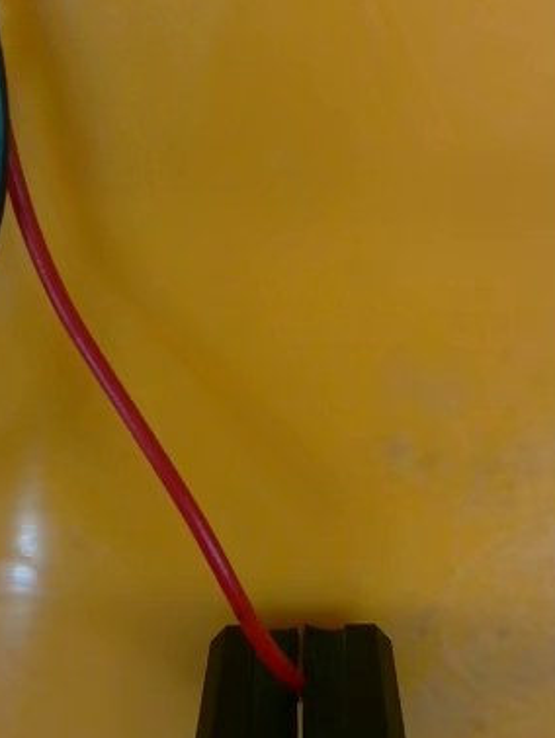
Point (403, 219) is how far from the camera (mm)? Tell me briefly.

Depth: 85 mm.

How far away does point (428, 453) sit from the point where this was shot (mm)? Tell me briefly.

Roughly 97 mm.

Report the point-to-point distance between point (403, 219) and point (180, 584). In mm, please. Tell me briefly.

Around 57 mm.

